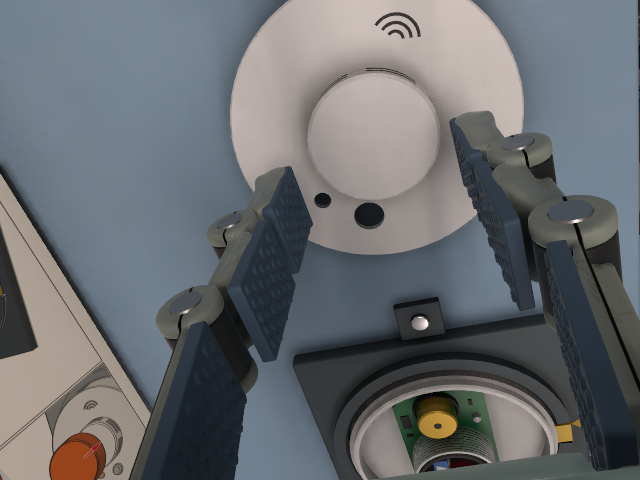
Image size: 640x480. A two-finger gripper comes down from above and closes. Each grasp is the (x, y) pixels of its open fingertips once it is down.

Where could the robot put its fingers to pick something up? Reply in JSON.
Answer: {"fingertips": [[285, 136], [467, 129]]}

